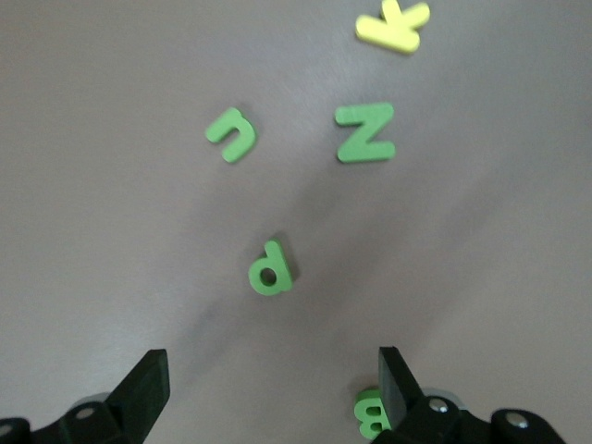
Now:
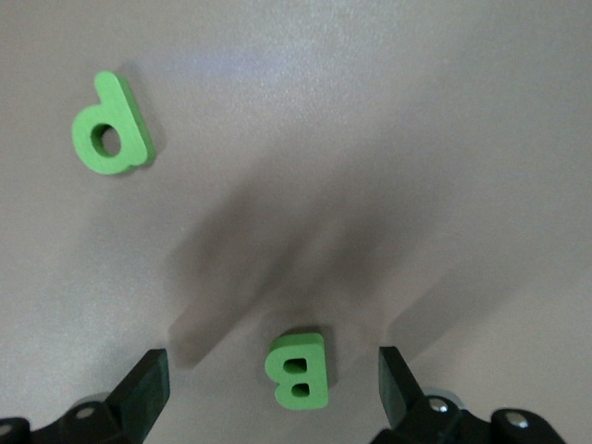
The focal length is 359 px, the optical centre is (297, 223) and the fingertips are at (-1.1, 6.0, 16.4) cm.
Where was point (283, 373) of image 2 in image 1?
[365, 415]
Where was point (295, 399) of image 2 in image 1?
[372, 432]
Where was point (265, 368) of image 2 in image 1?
[354, 412]
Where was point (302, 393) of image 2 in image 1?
[377, 428]
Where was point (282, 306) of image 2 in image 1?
[365, 372]
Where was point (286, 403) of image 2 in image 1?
[367, 435]
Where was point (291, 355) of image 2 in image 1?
[371, 404]
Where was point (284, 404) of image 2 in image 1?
[365, 436]
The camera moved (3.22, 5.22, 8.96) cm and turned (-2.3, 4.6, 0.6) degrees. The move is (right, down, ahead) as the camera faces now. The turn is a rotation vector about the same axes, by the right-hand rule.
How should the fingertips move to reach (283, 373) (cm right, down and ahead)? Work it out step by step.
In image 1: (365, 415)
Lens distortion: small
Without the rotation = (365, 415) rotated by (2.3, -4.6, -0.6) degrees = (336, 394)
Disparity in x = 336 - 283 = 53 px
Pixels from centre = 336 - 297 = 39 px
Depth = (focal length · move right - pixels from centre · move ahead) / disparity = (359 · 3.22 - 39 · 8.96) / 53 = (1155.98 - 349.44) / 53 = 806.54 / 53 = 15.2 cm
Right of the camera = (x - centre x) · depth / focal length = (283 - 297) · 15.2 / 359 = -0.6 cm
Down from the camera = (y - centre y) · depth / focal length = (373 - 223) · 15.2 / 359 = 6.4 cm
From the fingertips = (right, down, depth) - fingertips = (-0.6, 6.4, 15.2) - (-1.1, 6.0, 16.4) = (0.5, 0.4, -1.2) cm
Between the fingers? yes
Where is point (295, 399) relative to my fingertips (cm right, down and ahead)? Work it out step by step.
In image 1: (372, 432)
Lens distortion: small
Without the rotation = (372, 432) rotated by (2.3, -4.6, -0.6) degrees = (343, 410)
Disparity in x = 343 - 295 = 48 px
Pixels from centre = 343 - 297 = 46 px
Depth = (focal length · move right - pixels from centre · move ahead) / disparity = (359 · 3.22 - 46 · 8.96) / 48 = (1155.98 - 412.16) / 48 = 743.82 / 48 = 15.5 cm
Right of the camera = (x - centre x) · depth / focal length = (295 - 297) · 15.5 / 359 = -0.1 cm
Down from the camera = (y - centre y) · depth / focal length = (399 - 223) · 15.5 / 359 = 7.6 cm
From the fingertips = (right, down, depth) - fingertips = (-0.1, 7.6, 15.5) - (-1.1, 6.0, 16.4) = (1.0, 1.6, -0.9) cm
Between the fingers? maybe
